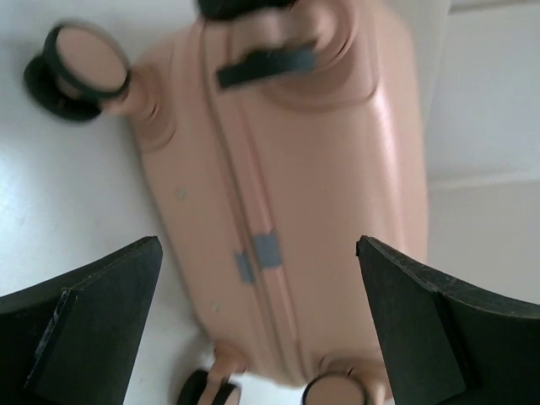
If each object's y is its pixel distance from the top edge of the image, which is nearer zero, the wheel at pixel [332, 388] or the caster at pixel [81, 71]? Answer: the caster
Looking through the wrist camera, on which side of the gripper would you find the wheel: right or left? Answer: right
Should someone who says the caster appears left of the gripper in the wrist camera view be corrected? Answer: no
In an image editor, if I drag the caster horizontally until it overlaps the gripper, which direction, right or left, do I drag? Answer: right
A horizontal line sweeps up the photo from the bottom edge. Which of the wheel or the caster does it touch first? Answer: the wheel
